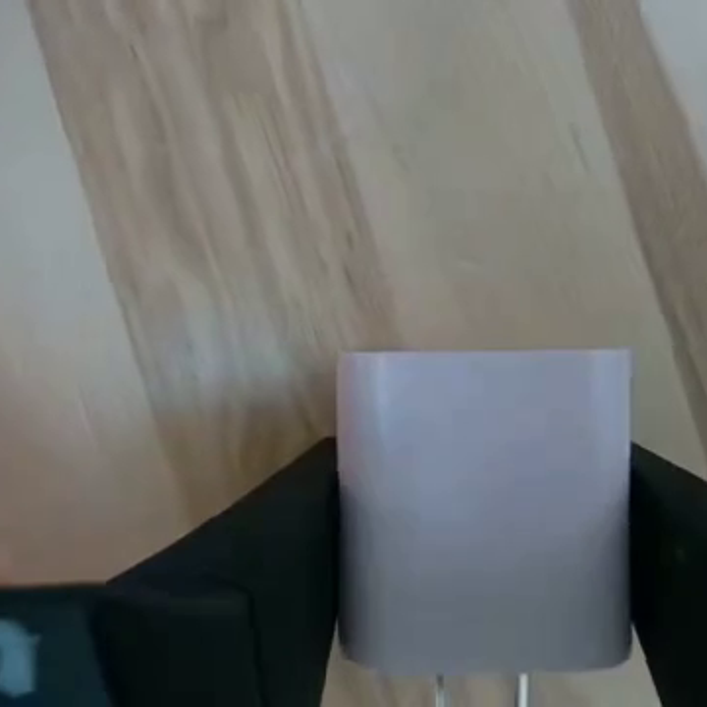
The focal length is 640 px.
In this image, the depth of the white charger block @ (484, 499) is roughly 8.6 cm.
